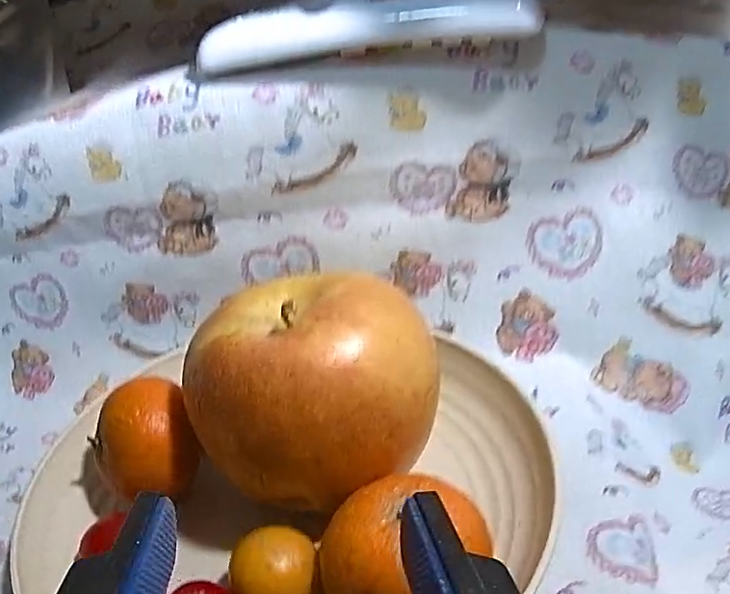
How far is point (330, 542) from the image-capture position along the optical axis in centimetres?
15.7

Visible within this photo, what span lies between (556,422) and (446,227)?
0.322 ft

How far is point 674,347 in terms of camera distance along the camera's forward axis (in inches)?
9.90

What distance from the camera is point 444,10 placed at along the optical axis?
0.676ft

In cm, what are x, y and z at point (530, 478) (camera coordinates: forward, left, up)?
(19.4, -5.9, -6.2)

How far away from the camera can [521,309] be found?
276 mm

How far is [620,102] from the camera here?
0.763ft

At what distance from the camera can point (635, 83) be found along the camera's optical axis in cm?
22.8

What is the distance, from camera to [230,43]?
223mm

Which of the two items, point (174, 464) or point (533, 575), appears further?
point (174, 464)

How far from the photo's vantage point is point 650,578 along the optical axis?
0.17m

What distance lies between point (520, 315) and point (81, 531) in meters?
0.22

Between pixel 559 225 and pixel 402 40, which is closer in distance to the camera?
pixel 402 40

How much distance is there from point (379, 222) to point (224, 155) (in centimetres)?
7.4

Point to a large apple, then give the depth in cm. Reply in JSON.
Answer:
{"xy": [310, 382], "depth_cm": 16.3}

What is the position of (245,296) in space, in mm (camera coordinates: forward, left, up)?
(203, 42, 0)

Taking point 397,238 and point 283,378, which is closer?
point 283,378

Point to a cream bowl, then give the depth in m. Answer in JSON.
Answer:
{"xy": [520, 435], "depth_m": 0.209}

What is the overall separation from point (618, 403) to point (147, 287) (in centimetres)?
23.5
